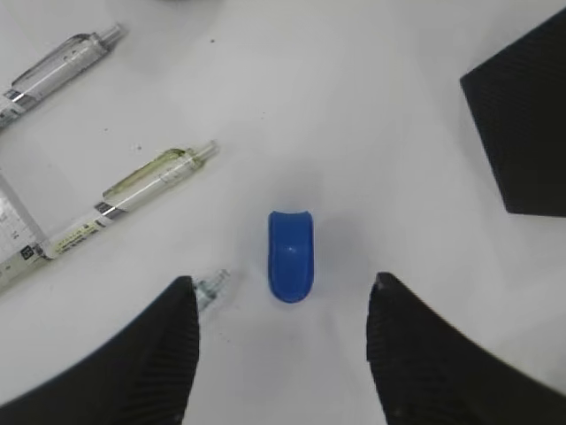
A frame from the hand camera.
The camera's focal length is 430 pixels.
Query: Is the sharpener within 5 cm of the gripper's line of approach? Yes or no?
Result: Yes.
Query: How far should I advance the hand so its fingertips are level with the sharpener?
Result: About 5.6 cm.
